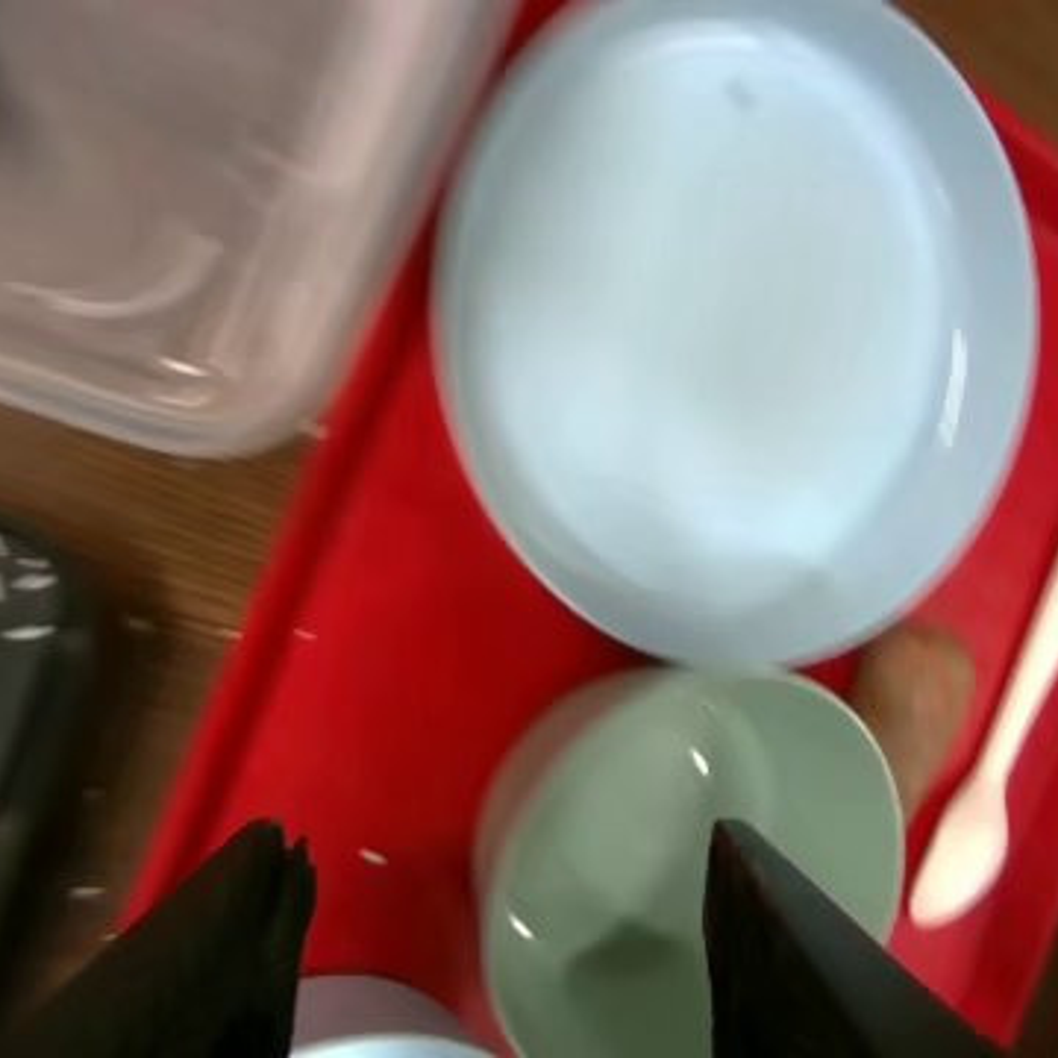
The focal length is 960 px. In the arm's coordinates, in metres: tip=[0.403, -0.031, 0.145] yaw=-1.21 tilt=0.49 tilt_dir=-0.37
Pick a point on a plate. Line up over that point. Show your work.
Plate: pixel (745, 324)
Going straight down, the gripper lands at: (297, 604)
Offset right in the picture ≈ 0.125 m
Offset up in the picture ≈ 0.077 m
Picture right, in the arm's axes = (cos(yaw), sin(yaw)) = (cos(-1.21), sin(-1.21)) = (0.353, -0.936)
Picture up, in the arm's axes = (-sin(yaw), cos(yaw)) = (0.936, 0.353)
Move = offset right × picture right + offset up × picture up = 0.125 × (0.353, -0.936) + 0.077 × (0.936, 0.353) = (0.116, -0.090) m
Goal = tip + move = (0.403, -0.031) + (0.116, -0.090) = (0.519, -0.121) m
Distance to move = √(0.116² + (-0.090)²) = 0.147 m
Lined up already (within 0.02 m)? 0.147 ≥ 0.02, so no
